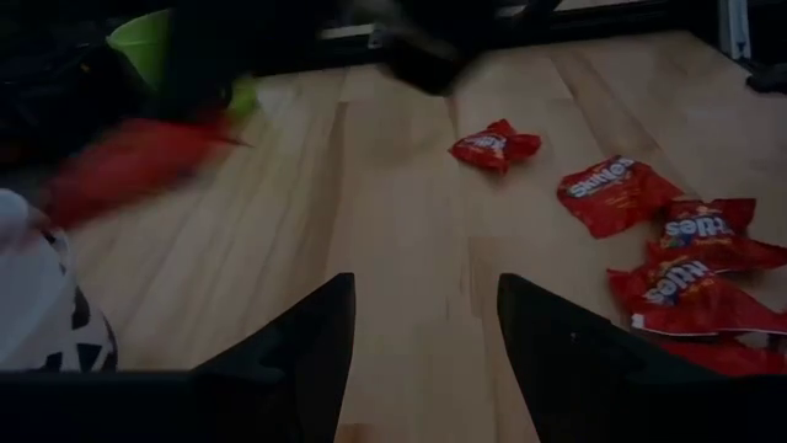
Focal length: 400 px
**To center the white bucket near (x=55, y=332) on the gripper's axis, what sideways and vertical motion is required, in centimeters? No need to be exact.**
It's 19 cm left and 7 cm down in the gripper's frame.

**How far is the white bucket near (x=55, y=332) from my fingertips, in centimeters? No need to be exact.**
It measures 21 cm.

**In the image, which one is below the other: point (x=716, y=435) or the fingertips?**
In the image, point (x=716, y=435) is below the fingertips.

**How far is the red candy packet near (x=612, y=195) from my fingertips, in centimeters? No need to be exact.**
It measures 26 cm.

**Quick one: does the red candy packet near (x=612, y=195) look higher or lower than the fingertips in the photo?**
In the photo, the red candy packet near (x=612, y=195) appears higher than the fingertips.

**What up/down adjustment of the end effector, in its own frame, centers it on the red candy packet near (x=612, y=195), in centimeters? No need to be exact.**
The gripper should go 3 cm down.

